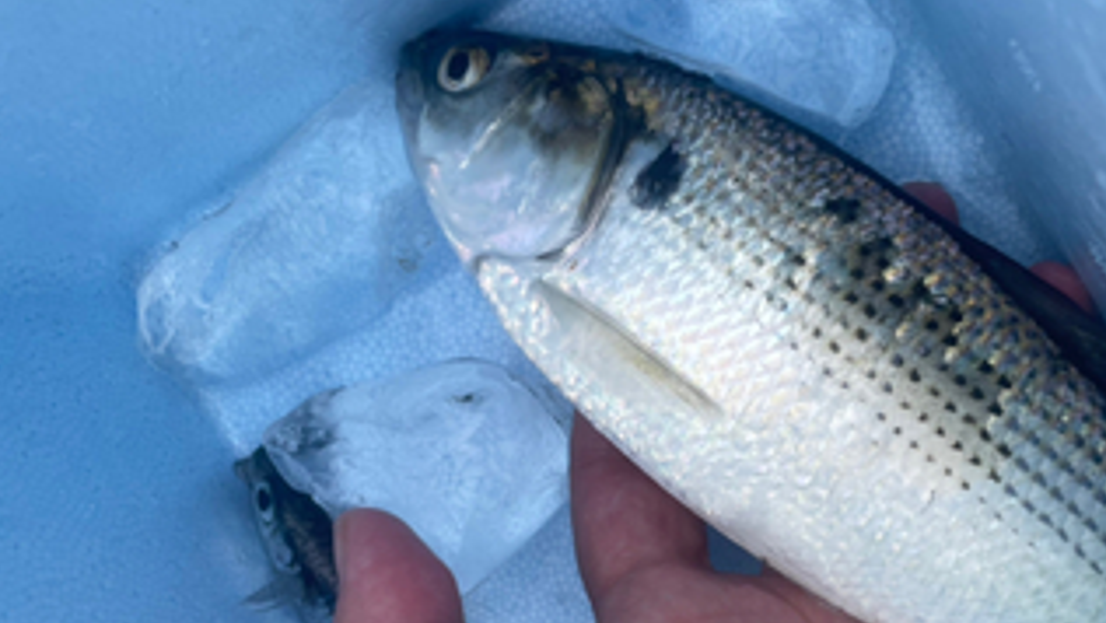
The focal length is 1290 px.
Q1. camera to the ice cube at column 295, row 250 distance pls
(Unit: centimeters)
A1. Roughly 22.6 centimeters.

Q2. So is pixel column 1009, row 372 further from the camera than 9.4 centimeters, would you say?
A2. Yes.

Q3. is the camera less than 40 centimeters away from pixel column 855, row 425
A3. Yes.

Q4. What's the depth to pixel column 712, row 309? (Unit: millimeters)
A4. Depth: 175 millimeters.

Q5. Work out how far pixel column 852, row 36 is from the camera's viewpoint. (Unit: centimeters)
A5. Estimated at 22.1 centimeters.

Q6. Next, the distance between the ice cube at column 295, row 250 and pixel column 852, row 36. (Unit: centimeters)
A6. My estimate is 10.4 centimeters.

